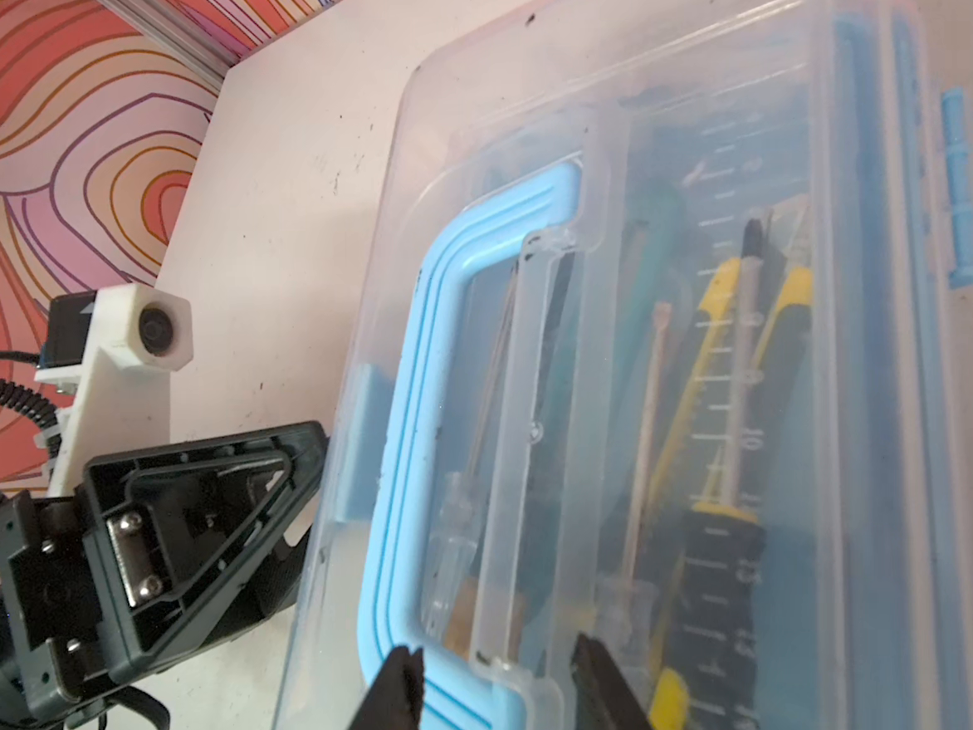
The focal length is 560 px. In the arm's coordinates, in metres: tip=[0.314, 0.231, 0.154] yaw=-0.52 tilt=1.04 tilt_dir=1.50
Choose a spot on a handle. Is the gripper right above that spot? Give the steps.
Handle: pixel (403, 412)
Spot straight below the gripper: (716, 646)
Gap right in the picture ~ -0.038 m
Gap up in the picture ~ 0.056 m
Picture right, in the arm's axes = (cos(yaw), sin(yaw)) = (cos(-0.52), sin(-0.52)) = (0.868, -0.497)
Picture up, in the arm's axes = (-sin(yaw), cos(yaw)) = (0.497, 0.868)
Move = gap right * picture right + gap up * picture up = -0.038 * (0.868, -0.497) + 0.056 * (0.497, 0.868) = (-0.005, 0.067) m
Goal = tip + move = (0.314, 0.231) + (-0.005, 0.067) = (0.309, 0.298) m
Length of the move = sqrt((-0.005)**2 + 0.067**2) = 0.067 m
Lined up (within 0.02 m)? 0.067 >= 0.02, so no
